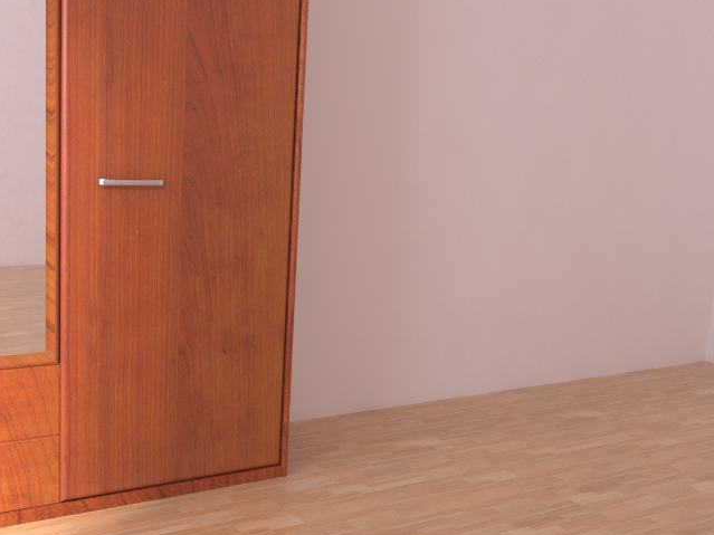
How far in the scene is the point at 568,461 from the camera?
3341 mm

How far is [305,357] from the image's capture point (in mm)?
3578

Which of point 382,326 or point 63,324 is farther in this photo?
point 382,326

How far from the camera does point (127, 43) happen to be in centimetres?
254

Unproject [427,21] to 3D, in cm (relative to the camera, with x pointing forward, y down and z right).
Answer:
(366, -90, 26)

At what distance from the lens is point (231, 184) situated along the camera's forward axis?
278cm

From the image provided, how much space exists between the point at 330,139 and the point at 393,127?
0.28 meters

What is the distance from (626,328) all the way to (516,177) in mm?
1031

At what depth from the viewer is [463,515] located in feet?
9.26

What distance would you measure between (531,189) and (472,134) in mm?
402

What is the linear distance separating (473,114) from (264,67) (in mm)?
1284

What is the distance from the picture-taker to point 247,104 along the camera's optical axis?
9.08ft

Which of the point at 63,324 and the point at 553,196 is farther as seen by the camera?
the point at 553,196

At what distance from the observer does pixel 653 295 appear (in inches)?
183

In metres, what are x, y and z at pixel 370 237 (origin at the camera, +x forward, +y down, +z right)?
(3.66, -0.11, 0.05)

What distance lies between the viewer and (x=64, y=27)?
2.45 meters

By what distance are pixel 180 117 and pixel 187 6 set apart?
29cm

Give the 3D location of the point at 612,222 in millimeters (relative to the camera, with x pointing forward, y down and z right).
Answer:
(4414, -195, 1125)

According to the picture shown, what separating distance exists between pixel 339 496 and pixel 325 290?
901 mm

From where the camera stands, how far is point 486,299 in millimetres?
4050

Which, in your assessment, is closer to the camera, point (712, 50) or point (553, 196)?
point (553, 196)

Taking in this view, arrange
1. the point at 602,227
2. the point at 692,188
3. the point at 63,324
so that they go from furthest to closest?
the point at 692,188, the point at 602,227, the point at 63,324

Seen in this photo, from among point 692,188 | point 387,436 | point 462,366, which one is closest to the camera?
point 387,436
